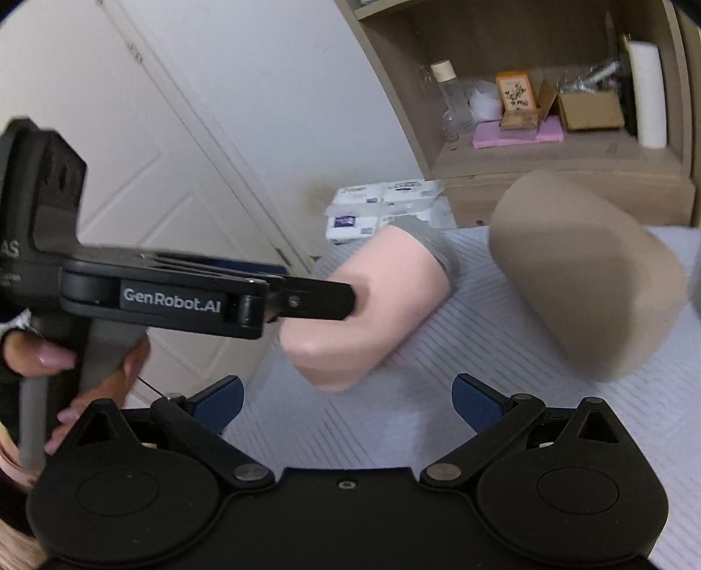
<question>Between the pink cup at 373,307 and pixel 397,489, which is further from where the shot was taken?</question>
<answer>pink cup at 373,307</answer>
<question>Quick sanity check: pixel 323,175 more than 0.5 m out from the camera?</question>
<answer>yep</answer>
